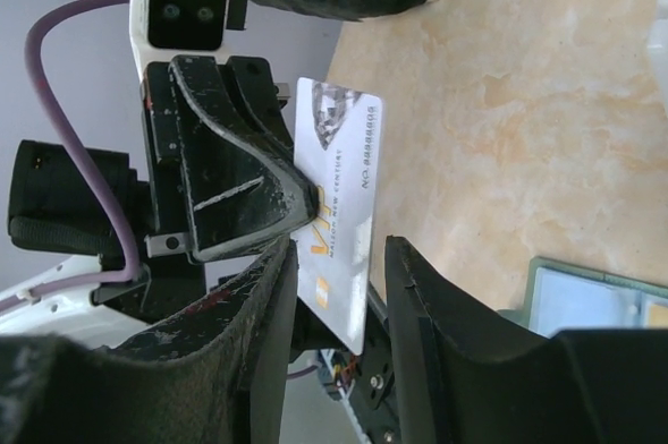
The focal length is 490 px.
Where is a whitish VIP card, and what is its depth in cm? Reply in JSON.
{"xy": [337, 112], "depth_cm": 15.8}
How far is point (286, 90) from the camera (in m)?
0.27
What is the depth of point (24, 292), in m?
0.36
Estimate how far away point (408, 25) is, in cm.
52.6
